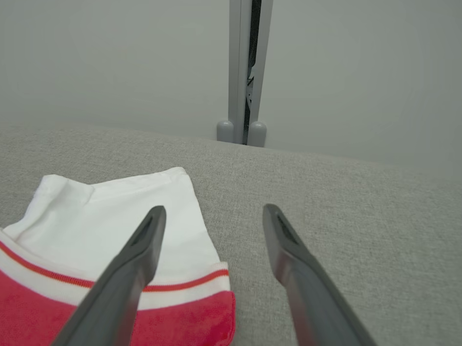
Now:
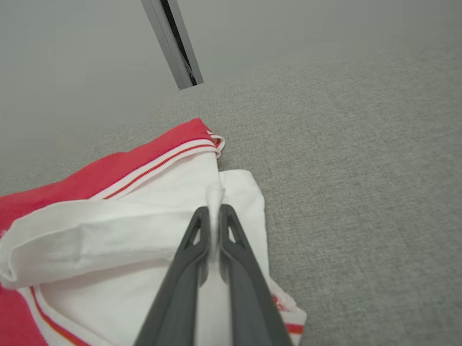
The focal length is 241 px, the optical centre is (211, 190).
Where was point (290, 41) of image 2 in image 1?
[392, 122]
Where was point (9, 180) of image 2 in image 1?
[2, 211]
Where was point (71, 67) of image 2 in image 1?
[137, 49]
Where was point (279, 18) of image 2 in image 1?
[395, 94]
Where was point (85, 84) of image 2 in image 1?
[144, 73]
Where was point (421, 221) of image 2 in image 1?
out of view
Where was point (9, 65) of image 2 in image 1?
[69, 19]
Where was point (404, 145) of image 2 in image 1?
out of view
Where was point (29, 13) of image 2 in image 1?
out of view
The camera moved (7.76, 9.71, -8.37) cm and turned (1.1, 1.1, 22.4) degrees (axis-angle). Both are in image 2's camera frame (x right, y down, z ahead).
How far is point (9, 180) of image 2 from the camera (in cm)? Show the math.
Same point in image 1: (2, 211)
Lens distortion: too large to triangulate
Depth ≈ 27.0 cm
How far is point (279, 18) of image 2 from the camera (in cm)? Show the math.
Same point in image 1: (395, 94)
Lens distortion: too large to triangulate
Depth ≈ 49.4 cm
